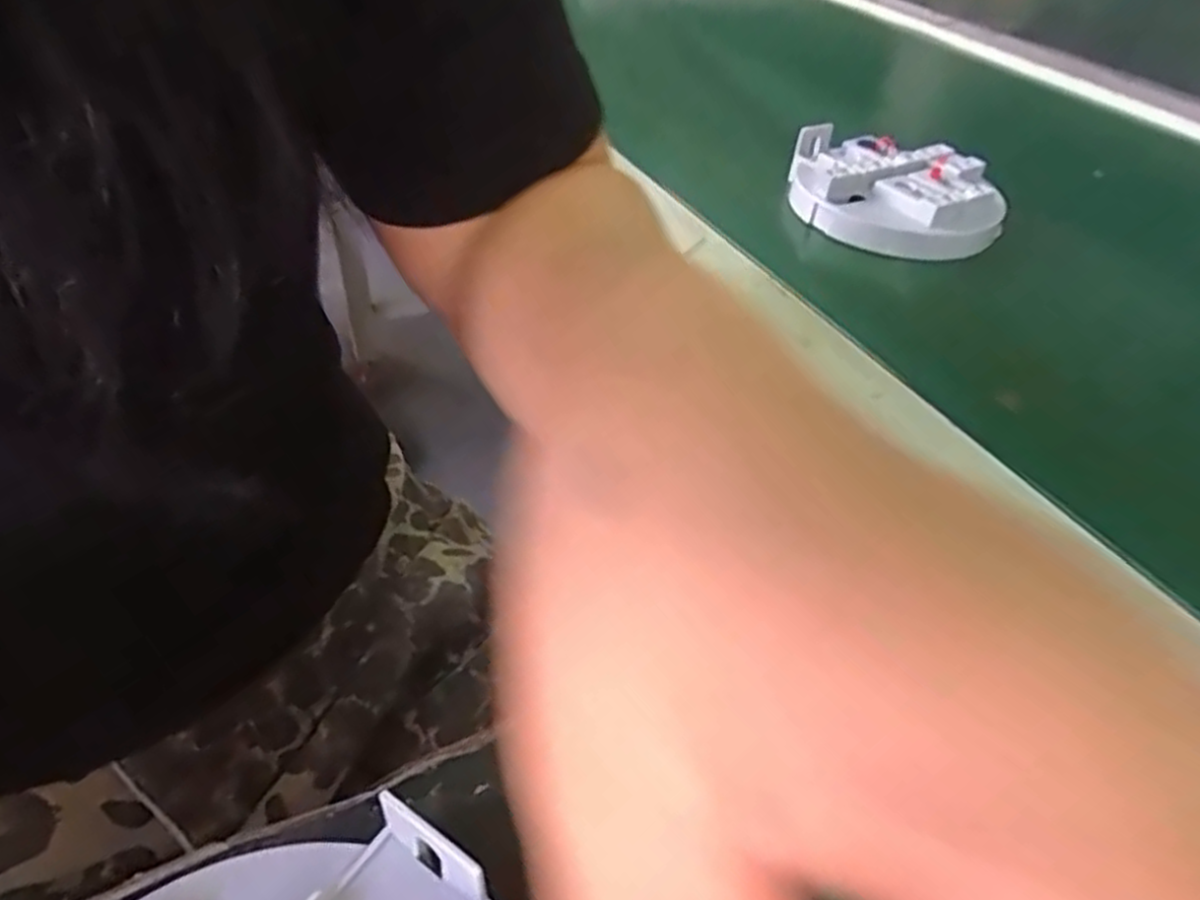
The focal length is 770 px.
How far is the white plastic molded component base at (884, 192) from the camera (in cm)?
39.8
